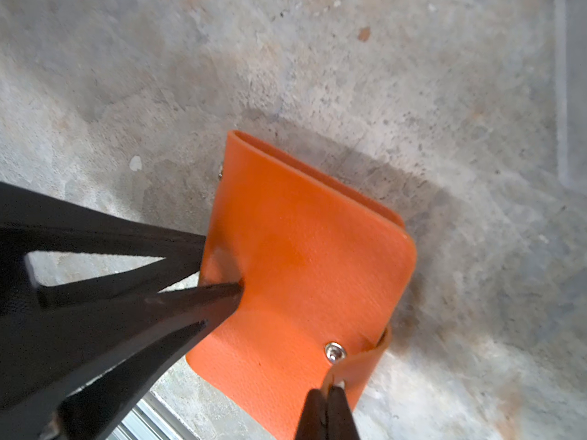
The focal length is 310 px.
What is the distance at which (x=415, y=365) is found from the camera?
10.8cm

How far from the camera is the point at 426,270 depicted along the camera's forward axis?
0.323ft

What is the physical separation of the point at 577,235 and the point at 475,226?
2.5 cm

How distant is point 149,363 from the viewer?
110 mm

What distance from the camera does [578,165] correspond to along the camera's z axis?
73mm

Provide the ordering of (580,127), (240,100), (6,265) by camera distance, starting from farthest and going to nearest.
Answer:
(240,100) > (6,265) > (580,127)

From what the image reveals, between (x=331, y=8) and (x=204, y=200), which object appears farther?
(x=204, y=200)

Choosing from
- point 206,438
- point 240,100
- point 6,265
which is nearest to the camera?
point 6,265

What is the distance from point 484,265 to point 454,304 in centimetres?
1.6

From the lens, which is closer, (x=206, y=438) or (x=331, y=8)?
(x=331, y=8)

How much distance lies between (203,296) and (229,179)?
39 millimetres

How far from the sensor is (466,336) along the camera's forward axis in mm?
96

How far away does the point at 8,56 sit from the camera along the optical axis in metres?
0.186

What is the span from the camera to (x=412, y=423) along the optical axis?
4.48 inches

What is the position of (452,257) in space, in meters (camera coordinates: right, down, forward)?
(0.050, 0.011, 0.094)

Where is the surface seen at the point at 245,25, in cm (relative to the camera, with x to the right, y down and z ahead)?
(-1.6, -6.3, 11.1)

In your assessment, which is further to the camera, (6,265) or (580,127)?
(6,265)

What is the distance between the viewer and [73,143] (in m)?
0.177

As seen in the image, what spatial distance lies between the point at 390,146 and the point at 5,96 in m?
0.226

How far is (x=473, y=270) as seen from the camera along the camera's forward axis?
0.091 meters

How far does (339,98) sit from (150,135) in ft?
0.301

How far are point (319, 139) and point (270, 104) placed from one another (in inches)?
0.87

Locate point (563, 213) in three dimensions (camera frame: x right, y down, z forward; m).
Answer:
(0.073, -0.002, 0.077)
